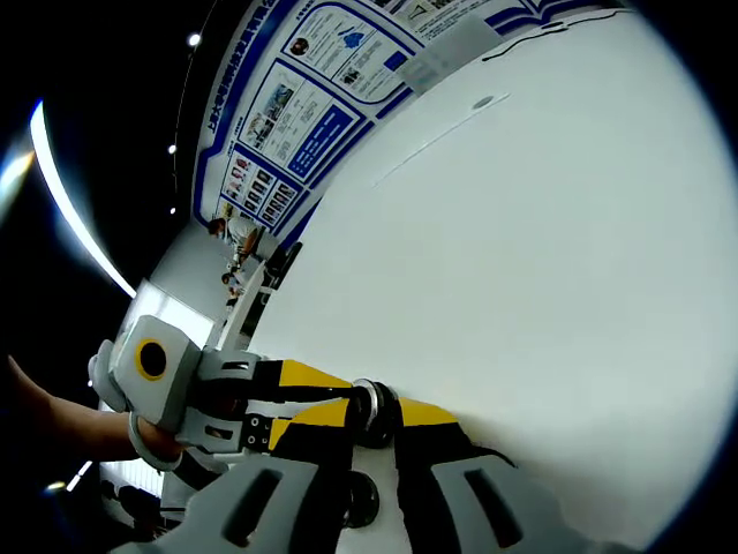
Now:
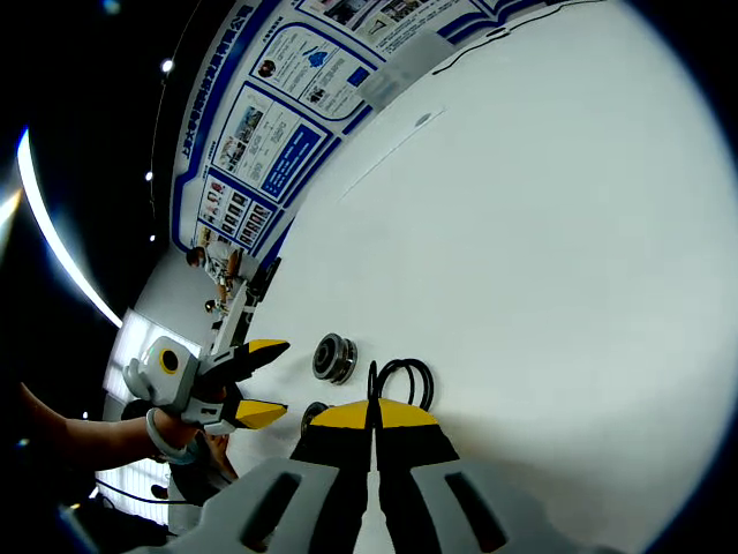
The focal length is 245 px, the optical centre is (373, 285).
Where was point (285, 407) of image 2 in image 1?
hidden
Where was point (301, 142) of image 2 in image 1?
[332, 123]
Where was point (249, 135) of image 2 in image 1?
[278, 113]
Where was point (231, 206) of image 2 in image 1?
[255, 183]
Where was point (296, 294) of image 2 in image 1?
[316, 294]
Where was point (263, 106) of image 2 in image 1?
[294, 84]
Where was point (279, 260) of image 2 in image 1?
[300, 245]
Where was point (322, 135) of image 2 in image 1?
[354, 118]
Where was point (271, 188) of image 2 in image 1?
[298, 168]
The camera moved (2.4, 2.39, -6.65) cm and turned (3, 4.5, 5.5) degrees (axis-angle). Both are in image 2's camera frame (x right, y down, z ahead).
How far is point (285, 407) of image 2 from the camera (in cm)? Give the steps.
In image 1: hidden, so can't triangulate
Depth ≈ 17.9 cm
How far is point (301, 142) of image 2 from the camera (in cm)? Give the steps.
In image 1: (332, 123)
Lens distortion: too large to triangulate
Depth ≈ 198.3 cm
